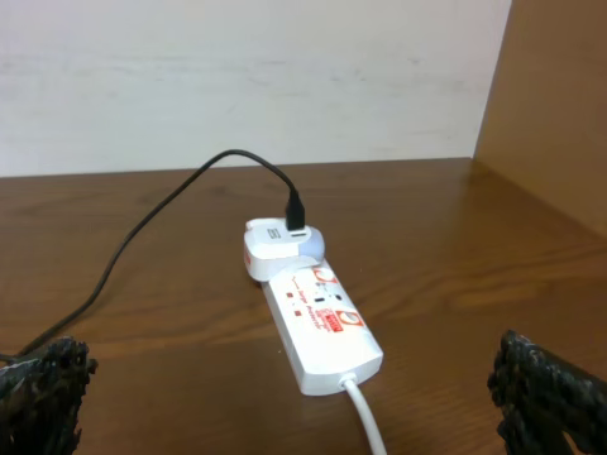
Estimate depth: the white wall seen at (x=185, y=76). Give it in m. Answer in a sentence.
From the lens, the white wall seen at (x=185, y=76) is about 0.530m away.
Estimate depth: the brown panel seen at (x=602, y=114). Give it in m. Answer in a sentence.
From the lens, the brown panel seen at (x=602, y=114) is about 0.522m away.
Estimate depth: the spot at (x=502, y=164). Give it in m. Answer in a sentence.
From the lens, the spot at (x=502, y=164) is about 0.685m away.
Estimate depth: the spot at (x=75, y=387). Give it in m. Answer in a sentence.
From the lens, the spot at (x=75, y=387) is about 0.091m away.
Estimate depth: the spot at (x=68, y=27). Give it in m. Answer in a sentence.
From the lens, the spot at (x=68, y=27) is about 0.463m away.
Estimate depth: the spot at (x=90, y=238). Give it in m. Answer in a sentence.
From the lens, the spot at (x=90, y=238) is about 0.422m away.
